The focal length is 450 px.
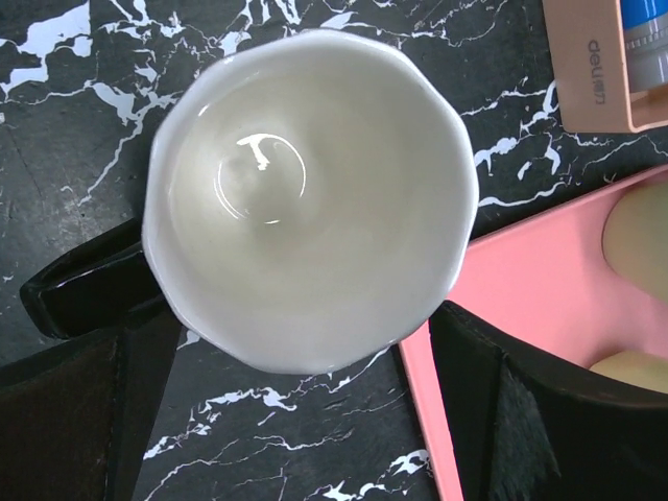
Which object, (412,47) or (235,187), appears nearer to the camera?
(235,187)

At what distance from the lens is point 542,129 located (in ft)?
0.836

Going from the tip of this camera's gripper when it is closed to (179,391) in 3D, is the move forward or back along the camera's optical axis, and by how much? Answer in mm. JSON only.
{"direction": "forward", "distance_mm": 77}

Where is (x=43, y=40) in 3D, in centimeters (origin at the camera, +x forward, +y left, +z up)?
(17.5, 11.4, 8.3)

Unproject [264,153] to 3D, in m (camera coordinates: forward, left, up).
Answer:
(0.158, 0.024, 0.034)

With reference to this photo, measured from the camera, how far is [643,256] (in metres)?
0.252

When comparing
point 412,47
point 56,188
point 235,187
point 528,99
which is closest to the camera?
point 235,187

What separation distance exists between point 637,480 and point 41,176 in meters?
0.214

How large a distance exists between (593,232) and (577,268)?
0.024m

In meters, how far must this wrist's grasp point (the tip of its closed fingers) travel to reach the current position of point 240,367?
0.102

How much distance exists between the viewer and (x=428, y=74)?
0.744ft

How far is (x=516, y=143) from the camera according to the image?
0.251m

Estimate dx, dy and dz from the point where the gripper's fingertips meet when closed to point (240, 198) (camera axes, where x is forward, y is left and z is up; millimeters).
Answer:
(10, 22, 37)

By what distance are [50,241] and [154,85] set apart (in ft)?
0.266

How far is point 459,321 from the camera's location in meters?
0.120

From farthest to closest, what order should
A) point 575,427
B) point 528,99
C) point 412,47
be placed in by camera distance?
point 528,99 > point 412,47 > point 575,427

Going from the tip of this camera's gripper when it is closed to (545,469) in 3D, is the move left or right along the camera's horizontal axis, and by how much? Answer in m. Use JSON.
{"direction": "right", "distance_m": 0.046}

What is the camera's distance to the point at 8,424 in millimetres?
67

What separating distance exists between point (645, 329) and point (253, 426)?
0.897 ft

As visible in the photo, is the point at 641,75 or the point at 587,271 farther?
the point at 587,271

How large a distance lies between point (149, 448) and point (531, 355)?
0.679 ft

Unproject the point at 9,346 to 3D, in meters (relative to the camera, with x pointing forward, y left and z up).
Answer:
(0.197, 0.145, -0.043)

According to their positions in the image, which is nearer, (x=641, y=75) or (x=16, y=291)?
(x=16, y=291)

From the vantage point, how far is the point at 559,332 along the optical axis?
0.956 ft

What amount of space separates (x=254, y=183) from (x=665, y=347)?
0.328 meters

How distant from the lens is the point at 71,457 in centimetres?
8.4

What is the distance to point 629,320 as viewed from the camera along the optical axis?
30.9 centimetres
